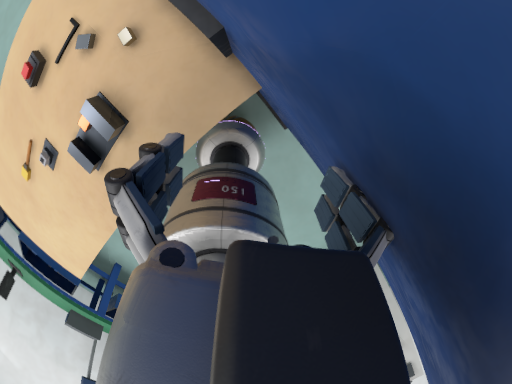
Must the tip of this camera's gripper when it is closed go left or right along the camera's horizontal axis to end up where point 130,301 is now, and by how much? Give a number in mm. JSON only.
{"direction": "left", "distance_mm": 31}

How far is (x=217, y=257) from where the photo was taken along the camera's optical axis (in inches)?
14.14

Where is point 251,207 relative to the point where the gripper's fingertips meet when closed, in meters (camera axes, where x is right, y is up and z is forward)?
(-0.010, -0.044, 0.259)

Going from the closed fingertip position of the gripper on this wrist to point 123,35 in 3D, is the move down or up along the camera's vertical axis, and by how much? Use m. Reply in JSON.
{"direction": "up", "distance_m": 0.368}

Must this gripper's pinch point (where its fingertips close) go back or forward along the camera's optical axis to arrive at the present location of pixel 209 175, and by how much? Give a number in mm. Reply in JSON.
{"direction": "forward", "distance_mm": 334}

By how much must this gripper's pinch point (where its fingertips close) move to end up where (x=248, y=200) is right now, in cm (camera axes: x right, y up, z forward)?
(-1.7, -3.0, 27.1)

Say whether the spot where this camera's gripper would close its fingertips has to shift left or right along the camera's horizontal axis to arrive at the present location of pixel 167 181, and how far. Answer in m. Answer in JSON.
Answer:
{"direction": "left", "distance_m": 0.062}

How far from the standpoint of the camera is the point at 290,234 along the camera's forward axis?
1.882 metres

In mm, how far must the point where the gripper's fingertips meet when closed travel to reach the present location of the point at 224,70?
381

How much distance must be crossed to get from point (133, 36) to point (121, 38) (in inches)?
1.26

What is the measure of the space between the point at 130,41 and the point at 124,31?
35 millimetres

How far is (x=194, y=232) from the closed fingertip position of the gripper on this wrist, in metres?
0.235

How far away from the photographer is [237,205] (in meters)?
0.395

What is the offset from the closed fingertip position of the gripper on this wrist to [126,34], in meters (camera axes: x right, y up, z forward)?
(-0.313, 0.368, 0.131)

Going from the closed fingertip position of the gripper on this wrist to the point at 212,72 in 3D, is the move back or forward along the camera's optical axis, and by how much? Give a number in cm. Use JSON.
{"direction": "forward", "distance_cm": 24.8}

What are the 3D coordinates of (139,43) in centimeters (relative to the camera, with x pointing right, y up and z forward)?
(-29.1, 37.1, 32.0)

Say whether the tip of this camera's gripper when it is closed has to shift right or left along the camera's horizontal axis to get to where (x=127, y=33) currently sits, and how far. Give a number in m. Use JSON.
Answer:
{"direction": "left", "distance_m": 0.310}

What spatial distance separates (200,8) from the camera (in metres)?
0.129

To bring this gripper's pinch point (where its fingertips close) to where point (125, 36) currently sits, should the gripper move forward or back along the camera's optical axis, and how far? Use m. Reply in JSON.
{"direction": "forward", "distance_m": 0.134}

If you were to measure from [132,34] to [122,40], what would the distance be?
2.9 centimetres
